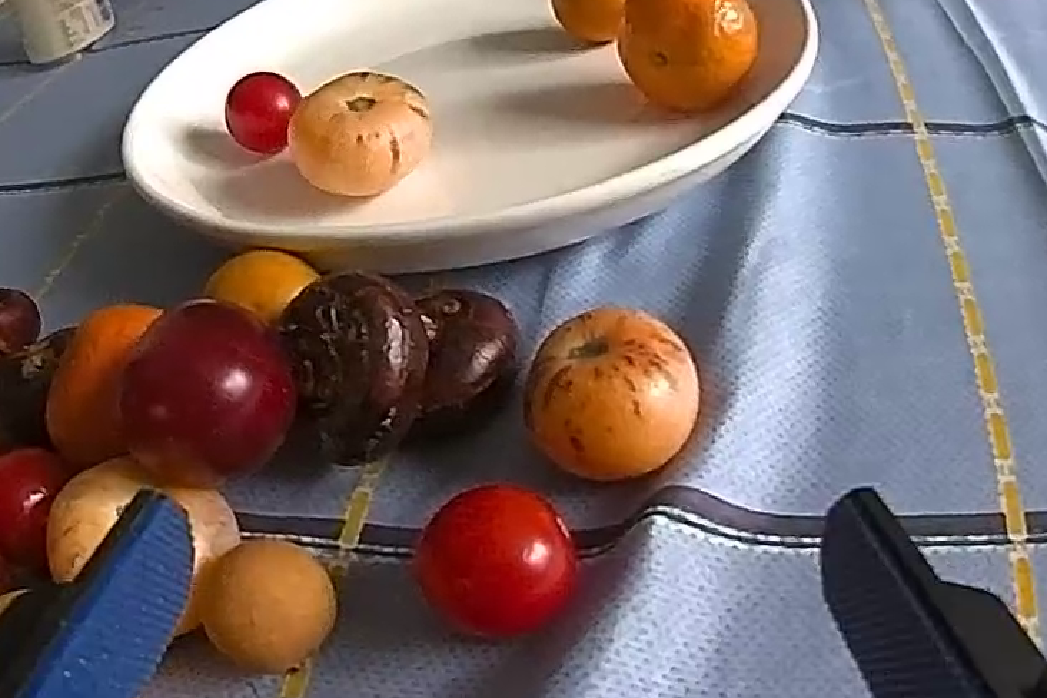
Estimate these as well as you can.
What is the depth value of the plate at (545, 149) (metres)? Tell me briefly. Estimated at 0.299 m.
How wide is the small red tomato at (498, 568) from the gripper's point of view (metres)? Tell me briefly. 0.030 m or so.
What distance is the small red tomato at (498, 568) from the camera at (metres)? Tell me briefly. Depth: 0.157 m.
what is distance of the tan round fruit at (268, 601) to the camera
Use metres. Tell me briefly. Depth: 0.156 m.
